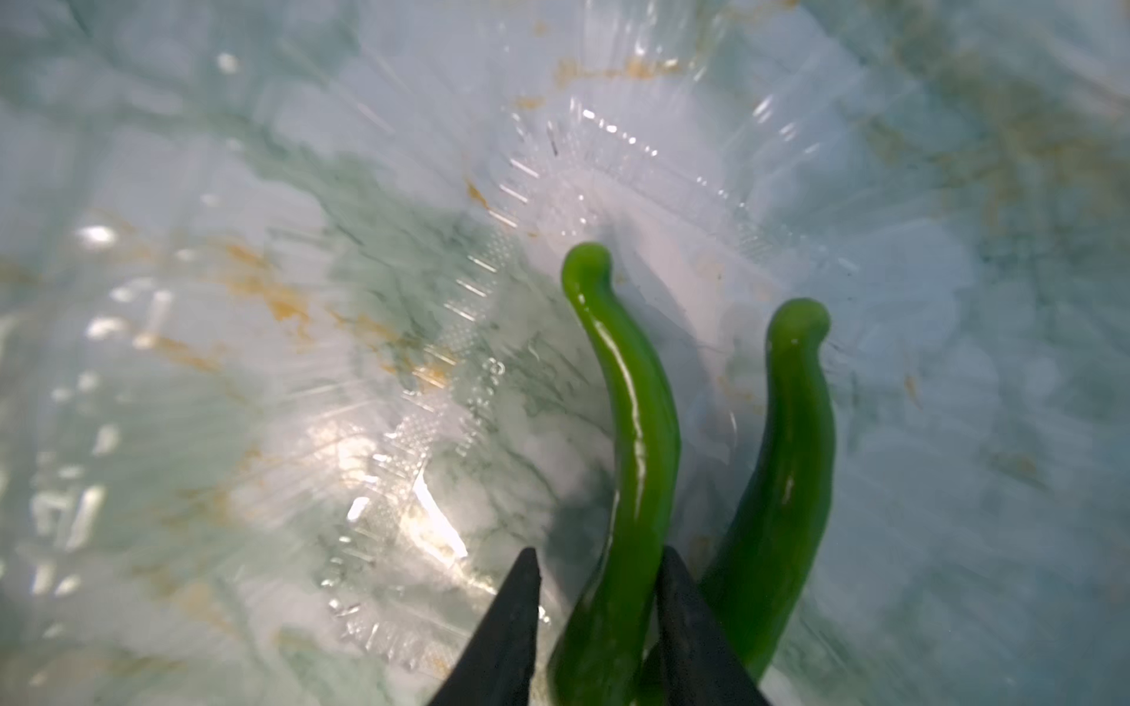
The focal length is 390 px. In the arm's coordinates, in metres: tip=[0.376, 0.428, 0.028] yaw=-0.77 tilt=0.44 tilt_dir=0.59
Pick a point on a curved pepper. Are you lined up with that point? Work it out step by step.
Curved pepper: at (594, 660)
Spot straight below the gripper: (588, 570)
Error right in the image ≈ 0.000 m
Error up in the image ≈ -0.015 m
Image right, in the arm's axes = (cos(yaw), sin(yaw)) = (cos(-0.77), sin(-0.77)) = (0.718, -0.696)
Image up, in the arm's axes = (-sin(yaw), cos(yaw)) = (0.696, 0.718)
Move = error right × image right + error up × image up = 0.000 × (0.718, -0.696) + (-0.015) × (0.696, 0.718) = (-0.010, -0.011) m
Target = tip + move = (0.376, 0.428) + (-0.010, -0.011) = (0.366, 0.417) m
Length of the move = √((-0.010)² + (-0.011)²) = 0.015 m
Lined up (within 0.02 m)? 0.015 < 0.02, so yes
